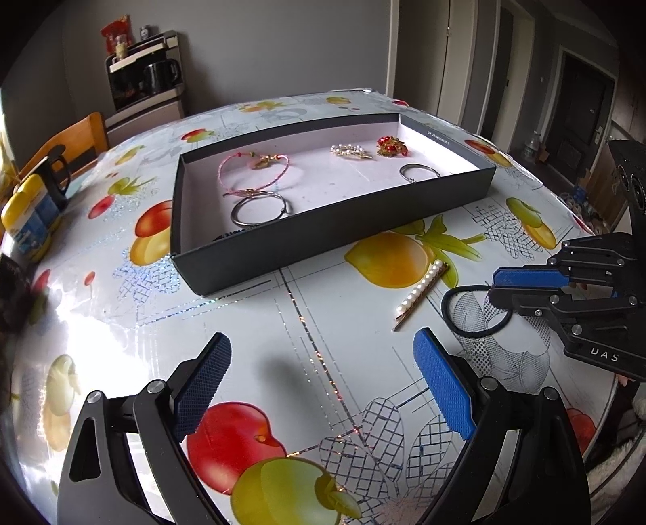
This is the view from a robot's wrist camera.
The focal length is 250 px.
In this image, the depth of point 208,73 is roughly 91 cm.
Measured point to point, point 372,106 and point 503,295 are 49 cm apart.
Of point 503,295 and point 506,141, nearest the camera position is point 503,295.
